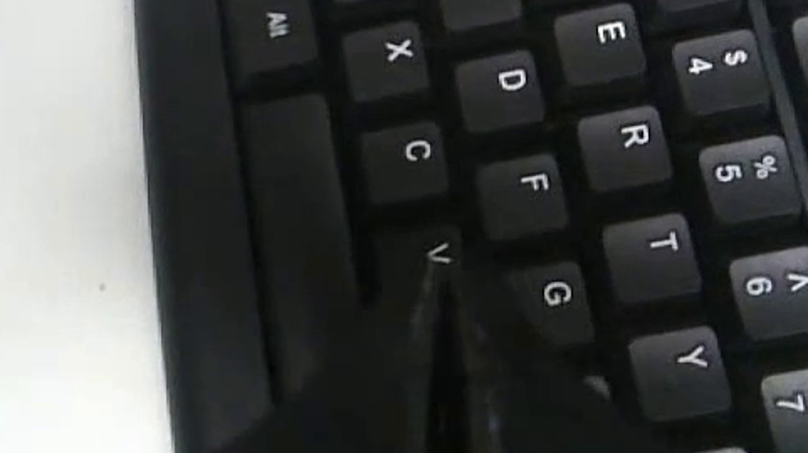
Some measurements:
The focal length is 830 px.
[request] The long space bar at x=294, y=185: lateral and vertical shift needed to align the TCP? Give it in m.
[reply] Left by 0.026 m and up by 0.012 m
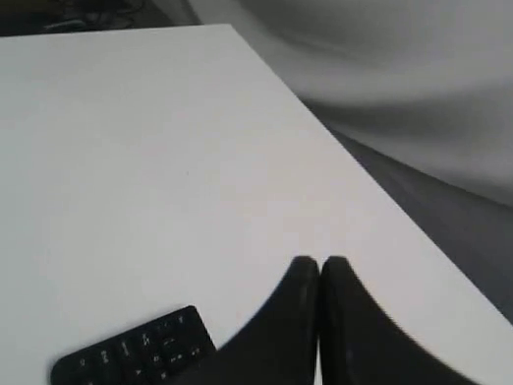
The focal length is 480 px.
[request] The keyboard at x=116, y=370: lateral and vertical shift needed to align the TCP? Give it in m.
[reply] Left by 0.184 m and down by 0.253 m
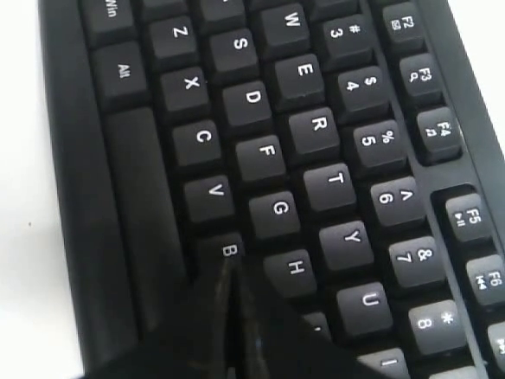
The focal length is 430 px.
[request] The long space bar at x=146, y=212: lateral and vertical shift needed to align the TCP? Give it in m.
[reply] Left by 0.027 m and up by 0.019 m
